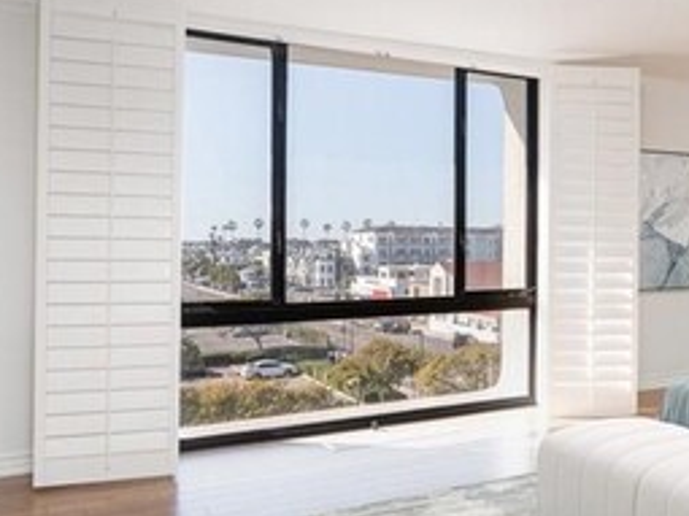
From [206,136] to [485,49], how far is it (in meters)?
1.82

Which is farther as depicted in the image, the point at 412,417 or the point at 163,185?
the point at 412,417

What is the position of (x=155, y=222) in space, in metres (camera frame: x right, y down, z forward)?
(-0.92, -0.18, 4.58)

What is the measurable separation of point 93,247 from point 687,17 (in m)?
3.36

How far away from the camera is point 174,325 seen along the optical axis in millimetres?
4606

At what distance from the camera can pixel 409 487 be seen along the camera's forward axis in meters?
4.11

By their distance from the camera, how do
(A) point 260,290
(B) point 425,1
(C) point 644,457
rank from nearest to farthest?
1. (C) point 644,457
2. (B) point 425,1
3. (A) point 260,290

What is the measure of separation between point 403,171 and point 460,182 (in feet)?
1.35

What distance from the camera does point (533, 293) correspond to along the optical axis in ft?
18.9

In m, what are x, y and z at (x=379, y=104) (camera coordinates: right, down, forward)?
(0.25, -1.00, 5.43)

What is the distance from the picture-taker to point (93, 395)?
4.53 meters

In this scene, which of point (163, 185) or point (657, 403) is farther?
point (657, 403)

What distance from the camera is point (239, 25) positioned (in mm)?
4971

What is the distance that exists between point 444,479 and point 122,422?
1650mm

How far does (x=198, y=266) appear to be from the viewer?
16.6 feet

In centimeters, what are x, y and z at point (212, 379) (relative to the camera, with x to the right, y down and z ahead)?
(-73, 72, 518)

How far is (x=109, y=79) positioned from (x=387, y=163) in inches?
67.6

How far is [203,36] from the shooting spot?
16.5 feet

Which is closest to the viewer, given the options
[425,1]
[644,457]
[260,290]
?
[644,457]

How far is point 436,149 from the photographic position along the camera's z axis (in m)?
5.55

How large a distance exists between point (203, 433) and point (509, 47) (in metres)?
3.02

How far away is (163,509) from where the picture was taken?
13.3ft
